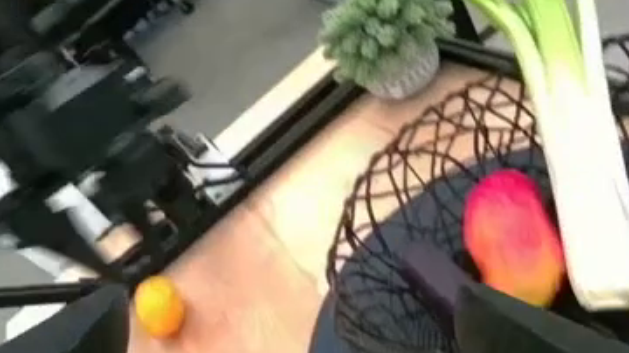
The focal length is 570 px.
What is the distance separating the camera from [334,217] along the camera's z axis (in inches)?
24.70

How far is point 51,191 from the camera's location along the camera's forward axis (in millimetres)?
294

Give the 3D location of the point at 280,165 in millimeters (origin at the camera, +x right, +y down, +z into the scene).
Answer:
(-47, -14, 742)

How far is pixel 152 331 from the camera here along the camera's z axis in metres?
0.60

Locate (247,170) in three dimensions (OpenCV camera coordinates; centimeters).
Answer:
(-9.1, -0.8, 74.3)

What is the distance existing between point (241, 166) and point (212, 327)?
0.24m

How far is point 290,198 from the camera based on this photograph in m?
0.69

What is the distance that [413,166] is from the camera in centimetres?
61.5

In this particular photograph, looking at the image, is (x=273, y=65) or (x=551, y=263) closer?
(x=551, y=263)

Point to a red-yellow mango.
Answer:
(511, 233)

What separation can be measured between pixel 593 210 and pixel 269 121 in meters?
0.50

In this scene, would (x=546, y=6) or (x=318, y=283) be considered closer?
(x=546, y=6)

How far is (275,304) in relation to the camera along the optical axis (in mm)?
578

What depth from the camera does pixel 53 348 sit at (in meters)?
0.07

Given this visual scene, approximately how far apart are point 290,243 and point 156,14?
4.08m

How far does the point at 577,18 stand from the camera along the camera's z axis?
1.399ft

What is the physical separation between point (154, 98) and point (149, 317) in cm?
33.7

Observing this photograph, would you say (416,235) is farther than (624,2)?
No
